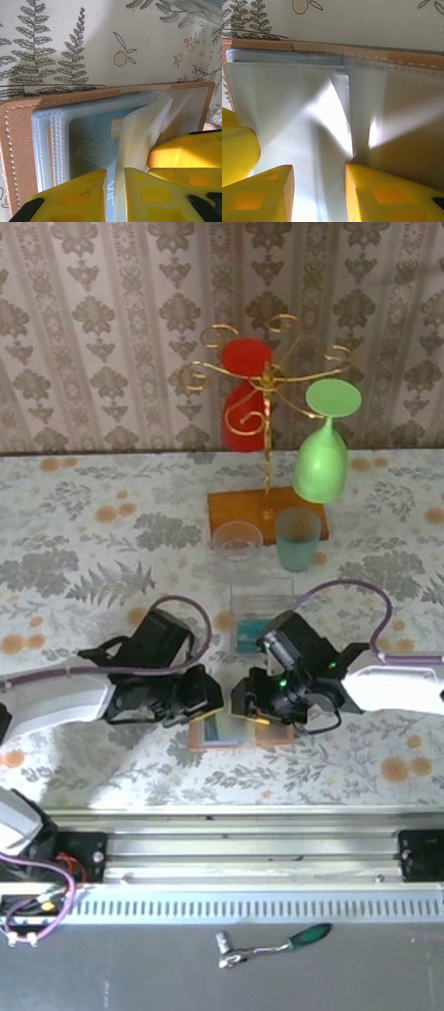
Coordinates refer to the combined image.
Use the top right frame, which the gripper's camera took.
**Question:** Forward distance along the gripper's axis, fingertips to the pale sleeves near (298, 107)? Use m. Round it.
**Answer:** Roughly 0.02 m.

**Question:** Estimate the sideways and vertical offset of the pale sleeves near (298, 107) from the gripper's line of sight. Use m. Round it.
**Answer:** Adjust 0.01 m to the left and 0.02 m up.

